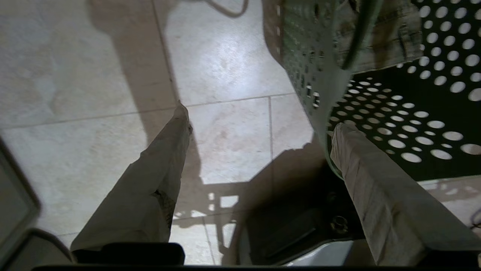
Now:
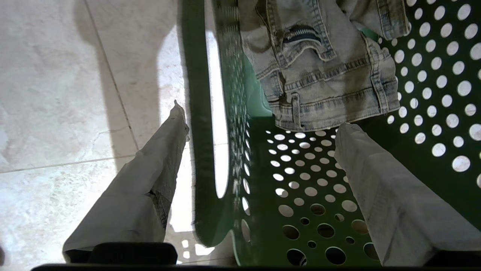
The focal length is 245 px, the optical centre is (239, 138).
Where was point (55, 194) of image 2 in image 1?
[94, 147]
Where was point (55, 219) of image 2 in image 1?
[93, 172]
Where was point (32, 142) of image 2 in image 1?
[77, 93]
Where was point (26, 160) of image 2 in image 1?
[70, 112]
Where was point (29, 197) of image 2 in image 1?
[70, 148]
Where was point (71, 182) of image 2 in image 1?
[110, 135]
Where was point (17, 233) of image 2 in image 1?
[55, 185]
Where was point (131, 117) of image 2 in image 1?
[173, 70]
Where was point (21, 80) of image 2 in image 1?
[73, 31]
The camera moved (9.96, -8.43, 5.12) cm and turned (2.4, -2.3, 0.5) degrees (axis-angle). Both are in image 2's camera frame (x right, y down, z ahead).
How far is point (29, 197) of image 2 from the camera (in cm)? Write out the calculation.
In image 1: (70, 148)
Lens distortion: small
With the camera's turn undone = (70, 148) rotated by (-2.4, 2.3, -0.5) degrees = (84, 159)
Disparity in x = 84 - 29 = 55 px
Pixels from centre = 84 - 239 = -155 px
Depth = (focal length * move right - pixels from centre * move ahead) / disparity = (245 * 9.96 - (-155) * 5.12) / 55 = (2440.2 - (-793.6)) / 55 = 3233.8 / 55 = 58.8 cm
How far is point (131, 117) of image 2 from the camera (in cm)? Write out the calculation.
In image 1: (173, 70)
Lens distortion: small
With the camera's turn undone = (173, 70) rotated by (-2.4, 2.3, -0.5) degrees = (184, 82)
Disparity in x = 184 - 131 = 53 px
Pixels from centre = 184 - 239 = -55 px
Depth = (focal length * move right - pixels from centre * move ahead) / disparity = (245 * 9.96 - (-55) * 5.12) / 53 = (2440.2 - (-281.6)) / 53 = 2721.8 / 53 = 51.4 cm
